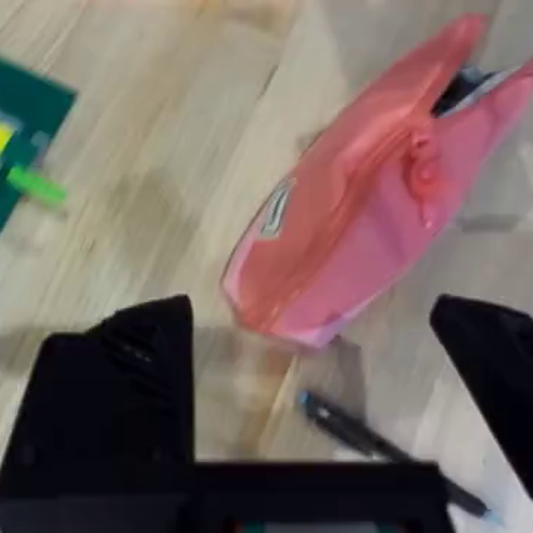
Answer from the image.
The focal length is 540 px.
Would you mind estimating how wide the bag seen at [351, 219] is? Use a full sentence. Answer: The bag seen at [351, 219] measures 0.089 meters across.
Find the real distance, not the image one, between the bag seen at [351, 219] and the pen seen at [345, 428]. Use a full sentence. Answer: Measured point to point, the bag seen at [351, 219] and the pen seen at [345, 428] are 0.135 meters apart.
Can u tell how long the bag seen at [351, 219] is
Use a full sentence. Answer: Tip to tip, the bag seen at [351, 219] measures about 0.208 meters.
